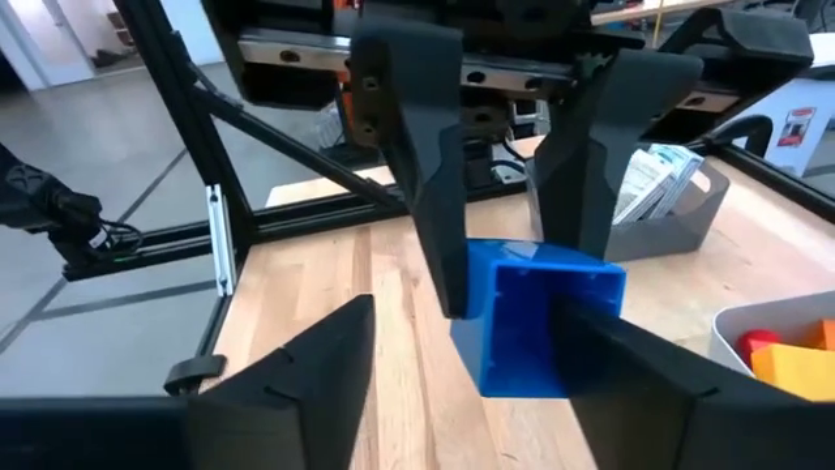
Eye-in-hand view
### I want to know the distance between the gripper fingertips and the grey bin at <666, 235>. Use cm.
I estimate 44.6 cm.

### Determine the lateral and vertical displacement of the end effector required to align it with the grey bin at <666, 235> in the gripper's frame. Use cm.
It's 26.3 cm right and 10.7 cm down.

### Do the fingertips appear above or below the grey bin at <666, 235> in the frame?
The fingertips appear below the grey bin at <666, 235> in the frame.

